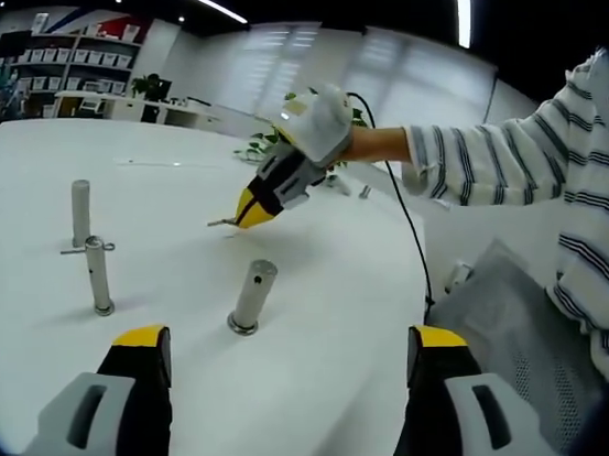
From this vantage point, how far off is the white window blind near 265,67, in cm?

307 centimetres

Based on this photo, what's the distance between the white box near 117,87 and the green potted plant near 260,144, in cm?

473 centimetres

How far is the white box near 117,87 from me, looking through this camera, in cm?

311 centimetres

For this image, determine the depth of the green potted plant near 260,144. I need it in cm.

82 centimetres

